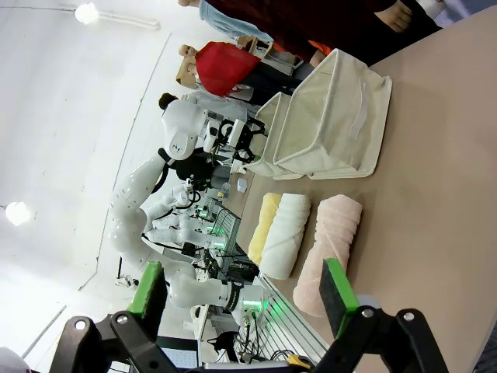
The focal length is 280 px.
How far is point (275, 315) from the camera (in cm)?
99.3
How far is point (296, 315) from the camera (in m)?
0.851
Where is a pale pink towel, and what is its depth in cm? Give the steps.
Pixel: (338, 213)
Opposite edges: (310, 250), (347, 261)
Size in pixels = sqrt((347 - 310)**2 + (261 - 250)**2) = 39 px
True size ~ 6.9 cm
Depth = focal length * true size / size in pixels = 280 * 6.9 / 39 = 49.5 cm
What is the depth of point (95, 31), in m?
4.150
